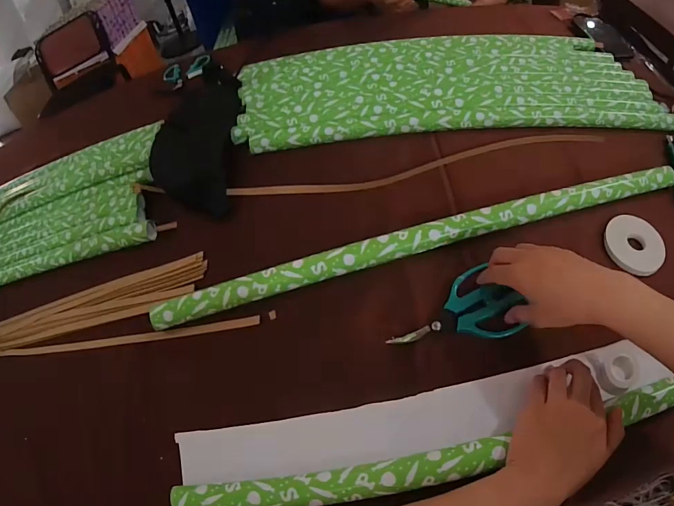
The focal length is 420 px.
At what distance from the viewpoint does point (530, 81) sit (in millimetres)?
584

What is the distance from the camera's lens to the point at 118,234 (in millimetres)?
546

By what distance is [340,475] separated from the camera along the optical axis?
12.55 inches

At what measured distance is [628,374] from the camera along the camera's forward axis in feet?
1.087

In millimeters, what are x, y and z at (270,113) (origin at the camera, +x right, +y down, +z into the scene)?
(-107, -218, 631)

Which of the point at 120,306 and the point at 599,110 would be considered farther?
the point at 599,110

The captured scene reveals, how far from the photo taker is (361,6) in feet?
2.776

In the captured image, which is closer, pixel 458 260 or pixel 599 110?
pixel 458 260

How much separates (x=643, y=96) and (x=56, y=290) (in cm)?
97.9

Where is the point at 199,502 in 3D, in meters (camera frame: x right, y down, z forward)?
(-0.133, 0.222, 0.322)

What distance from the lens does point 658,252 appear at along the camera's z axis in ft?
1.294

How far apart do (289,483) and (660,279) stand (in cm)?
44.4

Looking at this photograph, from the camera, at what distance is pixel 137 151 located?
604 mm

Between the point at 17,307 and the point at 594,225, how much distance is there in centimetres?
81.5

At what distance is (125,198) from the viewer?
0.586m

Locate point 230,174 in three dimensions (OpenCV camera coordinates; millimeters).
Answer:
(-156, -114, 595)

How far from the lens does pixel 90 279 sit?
52.0 centimetres

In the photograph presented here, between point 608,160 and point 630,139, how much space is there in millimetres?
84

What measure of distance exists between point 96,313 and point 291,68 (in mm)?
516

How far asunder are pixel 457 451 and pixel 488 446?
2.7cm
